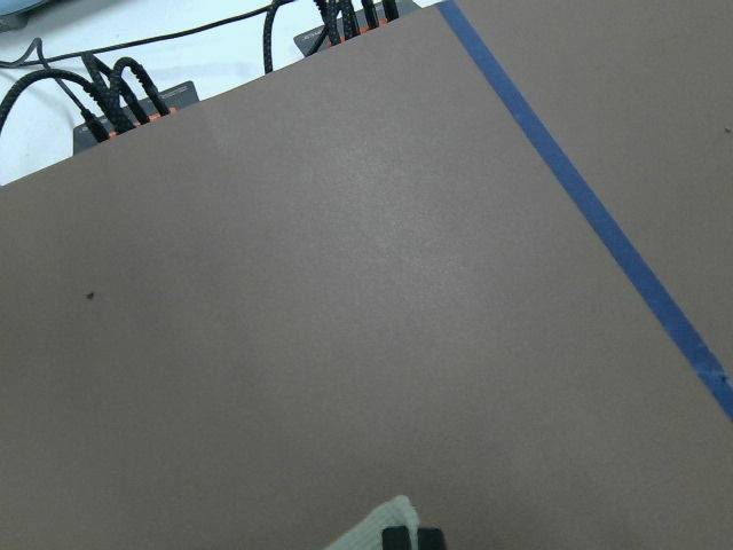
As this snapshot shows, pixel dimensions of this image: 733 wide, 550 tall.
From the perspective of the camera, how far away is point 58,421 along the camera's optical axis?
0.702 feet

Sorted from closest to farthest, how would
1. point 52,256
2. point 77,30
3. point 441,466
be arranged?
point 441,466
point 52,256
point 77,30

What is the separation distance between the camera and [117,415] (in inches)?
8.38

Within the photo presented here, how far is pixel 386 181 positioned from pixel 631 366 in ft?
0.422

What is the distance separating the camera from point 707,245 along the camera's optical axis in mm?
221

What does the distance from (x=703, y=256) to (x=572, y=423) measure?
0.301 feet

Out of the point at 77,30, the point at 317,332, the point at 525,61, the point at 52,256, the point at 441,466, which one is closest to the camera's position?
the point at 441,466

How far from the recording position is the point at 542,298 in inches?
8.57

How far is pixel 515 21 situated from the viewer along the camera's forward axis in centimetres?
27.7

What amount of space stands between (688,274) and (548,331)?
64 mm

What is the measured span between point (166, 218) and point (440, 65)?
155mm

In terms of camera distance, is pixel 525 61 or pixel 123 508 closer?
pixel 123 508

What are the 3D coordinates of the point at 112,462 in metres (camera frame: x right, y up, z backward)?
(-0.099, -0.074, -0.206)

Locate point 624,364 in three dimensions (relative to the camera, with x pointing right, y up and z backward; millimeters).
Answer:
(99, -35, -205)

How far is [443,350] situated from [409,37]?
169 mm

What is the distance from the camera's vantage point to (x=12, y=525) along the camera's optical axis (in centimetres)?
19.9

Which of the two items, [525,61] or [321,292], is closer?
[321,292]

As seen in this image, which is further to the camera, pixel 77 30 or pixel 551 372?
pixel 77 30

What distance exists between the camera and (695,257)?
0.219m

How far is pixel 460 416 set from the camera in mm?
202

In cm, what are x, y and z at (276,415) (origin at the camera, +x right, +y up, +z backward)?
(-3.6, -5.6, -20.8)

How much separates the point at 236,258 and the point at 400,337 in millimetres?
82

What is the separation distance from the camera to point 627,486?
0.188 m
